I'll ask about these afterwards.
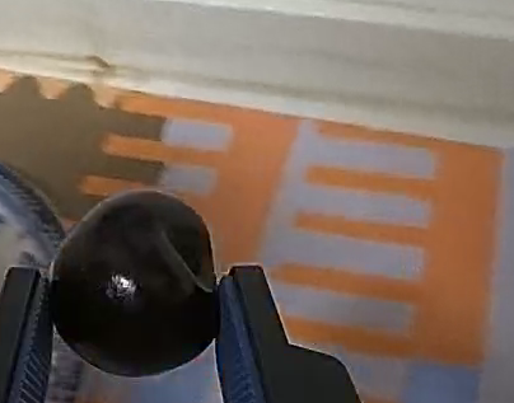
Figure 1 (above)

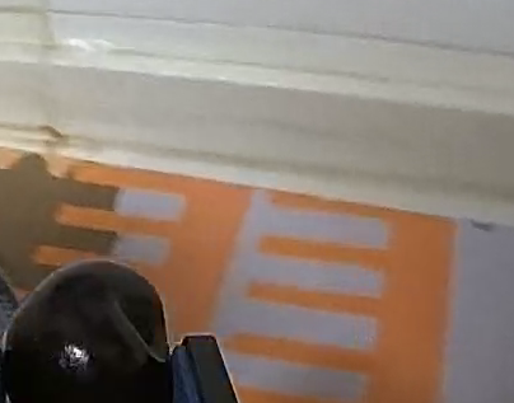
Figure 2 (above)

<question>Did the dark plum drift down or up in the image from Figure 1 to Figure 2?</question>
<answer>down</answer>
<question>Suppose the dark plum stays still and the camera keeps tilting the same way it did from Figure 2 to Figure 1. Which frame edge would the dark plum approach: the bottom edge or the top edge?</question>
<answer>the top edge</answer>
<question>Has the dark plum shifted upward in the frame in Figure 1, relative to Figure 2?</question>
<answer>yes</answer>
